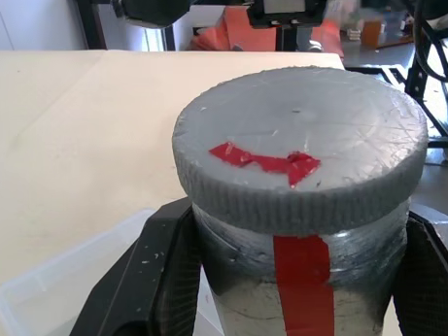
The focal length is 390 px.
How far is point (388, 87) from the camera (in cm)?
8.1
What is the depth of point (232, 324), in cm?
8.2
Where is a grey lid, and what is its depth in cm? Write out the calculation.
Location: (340, 117)
Opposite edges: (174, 151), (425, 151)
Apparent size = 425 - 174 = 251 px
Actual size ≈ 4.3 cm
Distance = focal length · actual size / apparent size = 390 · 4.3 / 251 = 6.7 cm
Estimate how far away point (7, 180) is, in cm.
36.1
